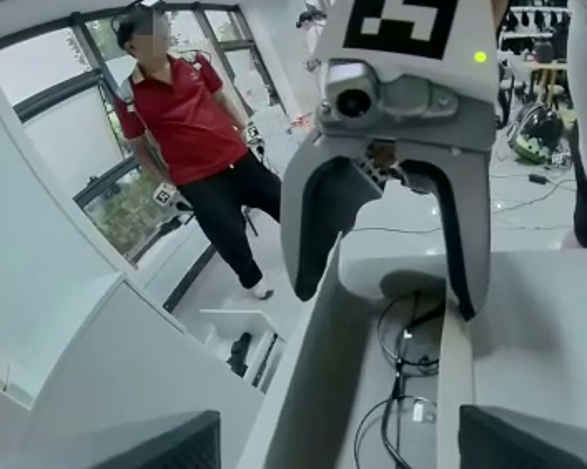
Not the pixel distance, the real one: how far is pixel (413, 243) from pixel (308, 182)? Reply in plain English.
The distance is about 1274 millimetres.
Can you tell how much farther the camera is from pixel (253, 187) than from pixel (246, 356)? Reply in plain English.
About 304 millimetres further away.
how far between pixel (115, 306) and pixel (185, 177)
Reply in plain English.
I'd say 743 millimetres.
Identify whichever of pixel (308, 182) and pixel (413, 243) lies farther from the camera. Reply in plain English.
Pixel (413, 243), by depth.
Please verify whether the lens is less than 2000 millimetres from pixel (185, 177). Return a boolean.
true
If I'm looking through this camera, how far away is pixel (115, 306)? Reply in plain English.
Looks like 536 millimetres.
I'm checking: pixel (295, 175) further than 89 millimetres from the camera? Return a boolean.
true
